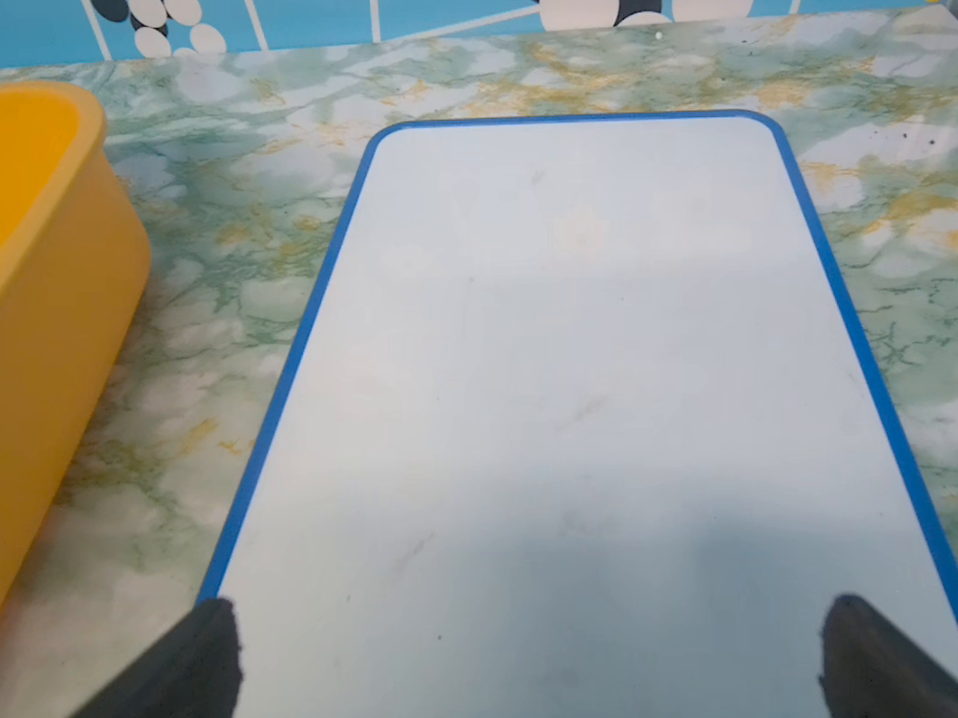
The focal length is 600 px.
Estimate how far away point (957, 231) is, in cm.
25.0
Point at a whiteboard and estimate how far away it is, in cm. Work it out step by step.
Pixel: (579, 481)
Edges: (244, 477), (917, 473)
Apparent span = sqrt((917 - 244)**2 + (477 - 473)**2) = 673 px
Physical span ~ 20.9 cm
Depth = focal length * physical span / apparent span = 600 * 20.9 / 673 = 18.6 cm
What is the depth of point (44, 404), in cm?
17.8
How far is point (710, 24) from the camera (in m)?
0.404
